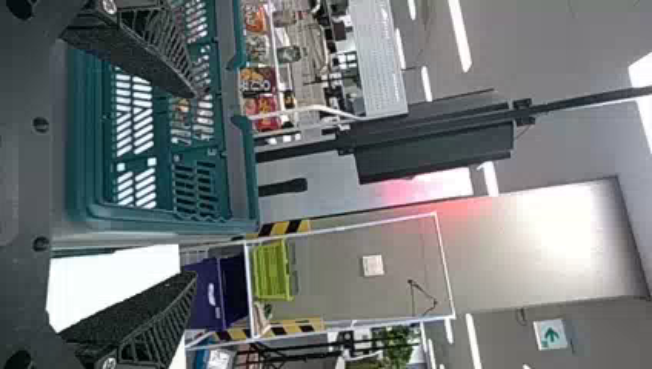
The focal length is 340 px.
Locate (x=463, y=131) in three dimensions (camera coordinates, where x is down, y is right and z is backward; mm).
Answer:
(-228, 586, -1471)

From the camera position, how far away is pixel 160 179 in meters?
0.507

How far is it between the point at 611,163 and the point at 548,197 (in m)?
0.489

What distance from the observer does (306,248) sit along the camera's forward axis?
2.206m

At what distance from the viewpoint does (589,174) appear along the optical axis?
2.274 m

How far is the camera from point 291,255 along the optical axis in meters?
2.181

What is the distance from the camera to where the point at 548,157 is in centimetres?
273.5

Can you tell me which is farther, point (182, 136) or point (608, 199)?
point (608, 199)

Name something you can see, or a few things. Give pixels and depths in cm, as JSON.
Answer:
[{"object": "basket", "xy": [83, 154], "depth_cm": 19.7}]

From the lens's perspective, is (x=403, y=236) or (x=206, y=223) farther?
(x=403, y=236)

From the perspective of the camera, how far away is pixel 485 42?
12.434 ft

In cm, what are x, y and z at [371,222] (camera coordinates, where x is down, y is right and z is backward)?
(25.5, 26.3, -218.4)

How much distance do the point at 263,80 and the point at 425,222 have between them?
1294 mm

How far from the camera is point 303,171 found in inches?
91.53

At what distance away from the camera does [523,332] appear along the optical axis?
3030mm

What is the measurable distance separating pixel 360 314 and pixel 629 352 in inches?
66.95

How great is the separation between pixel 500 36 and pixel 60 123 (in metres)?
4.070
